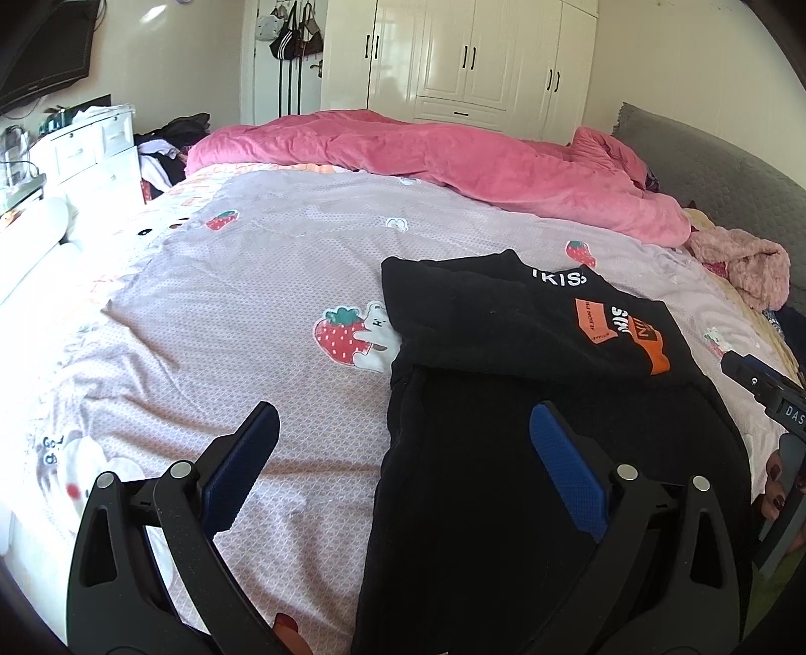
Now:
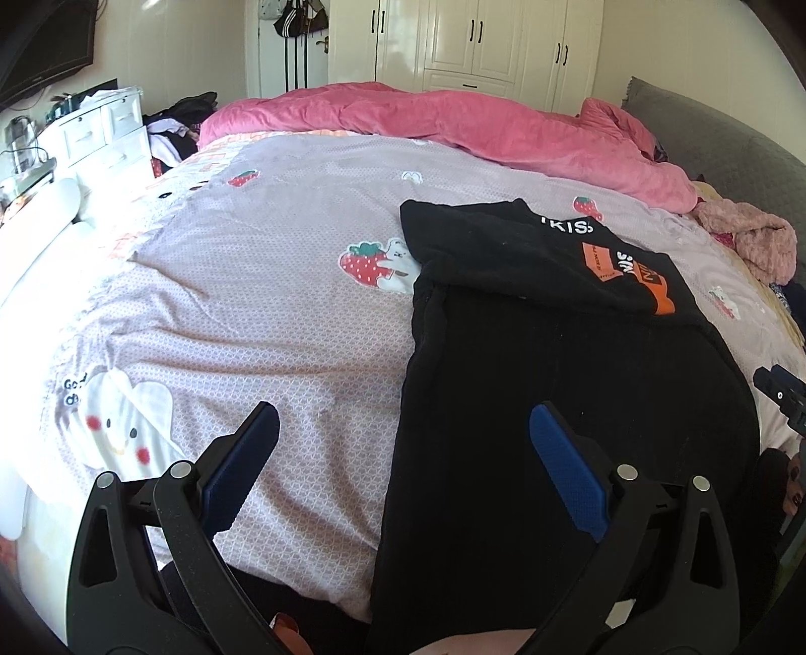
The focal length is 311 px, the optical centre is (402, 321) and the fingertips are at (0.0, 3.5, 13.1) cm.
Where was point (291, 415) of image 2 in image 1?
[263, 512]
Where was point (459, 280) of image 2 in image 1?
[440, 361]
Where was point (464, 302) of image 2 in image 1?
[445, 384]
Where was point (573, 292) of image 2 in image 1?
[563, 367]
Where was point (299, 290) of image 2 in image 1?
[271, 367]
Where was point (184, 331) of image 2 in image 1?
[154, 405]
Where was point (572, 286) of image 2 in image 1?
[562, 359]
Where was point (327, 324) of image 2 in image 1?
[298, 412]
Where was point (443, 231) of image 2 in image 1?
[425, 300]
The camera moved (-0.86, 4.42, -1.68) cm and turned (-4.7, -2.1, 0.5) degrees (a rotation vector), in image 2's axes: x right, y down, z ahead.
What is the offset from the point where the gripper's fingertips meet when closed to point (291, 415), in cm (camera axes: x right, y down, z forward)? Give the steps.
Match in image 1: (263, 512)
Lens distortion: too large to triangulate
Depth ~ 17.0 cm
Right of the camera ~ -6.6 cm
Down from the camera ~ 5.6 cm
Offset = (right, down, depth) - fingertips = (-6.6, 5.6, 17.0) - (0.0, 3.5, 13.1) = (-6.6, 2.1, 3.9) cm
Is that point where the fingertips would close? no
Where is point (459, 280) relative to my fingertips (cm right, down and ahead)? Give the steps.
Match in image 1: (440, 361)
Lens distortion: small
With the camera's turn undone = (440, 361) rotated by (4.7, 2.1, -0.5) degrees = (452, 335)
Parallax in y = 335 - 280 = 55 px
Pixels from centre = 335 - 321 = 14 px
Depth = (focal length * move down - pixels from centre * move ahead) / parallax = (311 * 4.42 - 14 * (-1.68)) / 55 = (1374.62 - (-23.52)) / 55 = 1398.14 / 55 = 25.4 cm
Right of the camera = (x - centre x) * depth / focal length = (459 - 402) * 25.4 / 311 = 4.7 cm
Down from the camera = (y - centre y) * depth / focal length = (280 - 321) * 25.4 / 311 = -3.3 cm
Offset = (right, down, depth) - fingertips = (4.7, -3.3, 25.4) - (0.0, 3.5, 13.1) = (4.7, -6.8, 12.3) cm
Is that point where the fingertips would close? no
